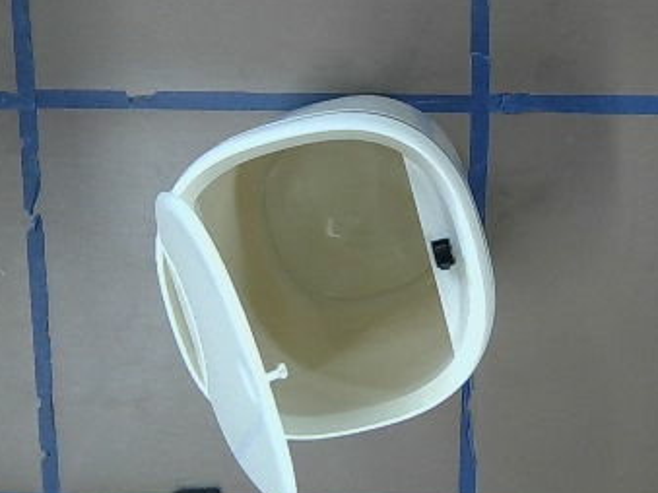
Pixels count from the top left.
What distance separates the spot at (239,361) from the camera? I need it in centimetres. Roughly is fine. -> 29 cm
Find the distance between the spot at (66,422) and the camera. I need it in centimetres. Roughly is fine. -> 55 cm
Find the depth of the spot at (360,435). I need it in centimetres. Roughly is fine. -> 53 cm
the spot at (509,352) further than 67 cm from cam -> No
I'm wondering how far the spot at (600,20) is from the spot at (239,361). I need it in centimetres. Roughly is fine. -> 27 cm
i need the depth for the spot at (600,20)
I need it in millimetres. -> 446 mm
